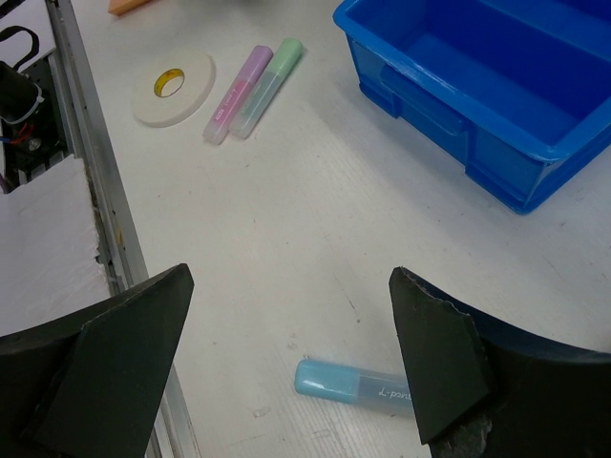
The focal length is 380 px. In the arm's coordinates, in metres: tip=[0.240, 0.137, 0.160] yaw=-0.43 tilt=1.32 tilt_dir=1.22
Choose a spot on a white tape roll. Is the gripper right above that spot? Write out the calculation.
White tape roll: pixel (175, 86)
Spot straight below the gripper: (353, 334)
Offset right in the image ~ -0.199 m
Offset up in the image ~ 0.294 m
Image right, in the arm's axes = (cos(yaw), sin(yaw)) = (cos(-0.43), sin(-0.43)) = (0.909, -0.417)
Image up, in the arm's axes = (-sin(yaw), cos(yaw)) = (0.417, 0.909)
Move = offset right * image right + offset up * image up = -0.199 * (0.909, -0.417) + 0.294 * (0.417, 0.909) = (-0.058, 0.350) m
Target = tip + move = (0.240, 0.137) + (-0.058, 0.350) = (0.182, 0.487) m
Length of the move = sqrt((-0.058)**2 + 0.350**2) = 0.355 m
Lined up (within 0.02 m)? 0.355 >= 0.02, so no
